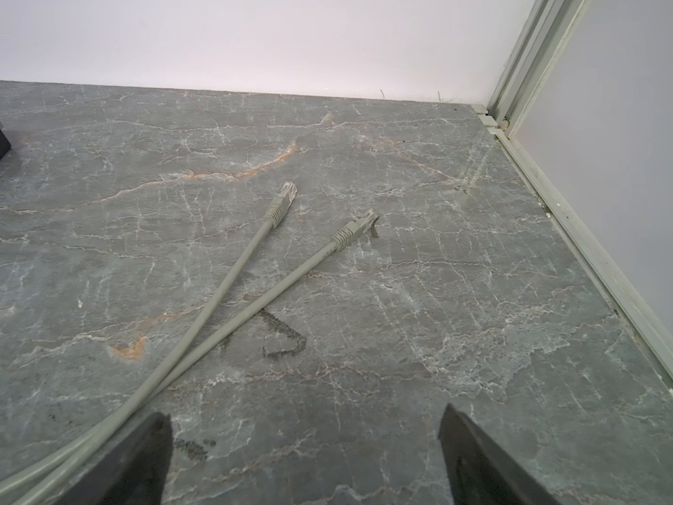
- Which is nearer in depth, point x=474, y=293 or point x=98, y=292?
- The closer one is point x=98, y=292.
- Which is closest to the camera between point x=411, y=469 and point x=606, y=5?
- Point x=411, y=469 is closer to the camera.
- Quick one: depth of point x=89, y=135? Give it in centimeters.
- 28.3 cm from the camera.
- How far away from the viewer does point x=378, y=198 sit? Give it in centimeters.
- About 27.5 cm from the camera.
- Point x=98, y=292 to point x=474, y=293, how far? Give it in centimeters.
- Straight line: 24.6 cm.
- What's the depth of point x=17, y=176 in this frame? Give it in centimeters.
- The depth is 23.8 cm.
